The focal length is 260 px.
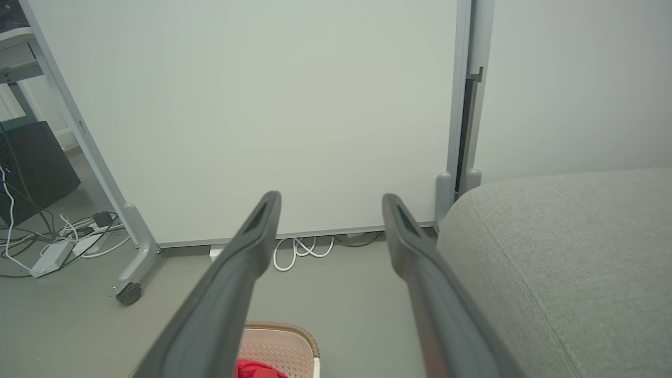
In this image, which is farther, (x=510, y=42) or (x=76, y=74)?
(x=76, y=74)

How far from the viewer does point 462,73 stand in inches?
22.92

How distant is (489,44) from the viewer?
0.55m

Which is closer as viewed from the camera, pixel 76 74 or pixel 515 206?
pixel 515 206

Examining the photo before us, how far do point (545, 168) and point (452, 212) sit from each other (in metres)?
0.45

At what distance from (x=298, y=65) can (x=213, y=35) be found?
0.648ft

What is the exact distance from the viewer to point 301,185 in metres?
0.73

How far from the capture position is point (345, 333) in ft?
1.94

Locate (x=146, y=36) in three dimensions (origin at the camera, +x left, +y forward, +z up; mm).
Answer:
(428, 563, 347)

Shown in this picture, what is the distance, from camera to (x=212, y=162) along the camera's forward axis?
2.327 ft

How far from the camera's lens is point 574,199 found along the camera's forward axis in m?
0.34

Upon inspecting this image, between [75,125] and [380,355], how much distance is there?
96.8 cm

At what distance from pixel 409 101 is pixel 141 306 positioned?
3.079ft

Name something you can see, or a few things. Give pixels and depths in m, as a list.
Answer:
- basket (280, 343): 0.470 m
- seat (566, 247): 0.271 m

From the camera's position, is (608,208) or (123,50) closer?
(608,208)

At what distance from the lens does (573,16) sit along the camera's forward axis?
1.668 ft

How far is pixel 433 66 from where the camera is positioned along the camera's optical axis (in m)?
0.57

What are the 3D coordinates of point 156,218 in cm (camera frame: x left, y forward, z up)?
(57.0, 81.0, -9.8)
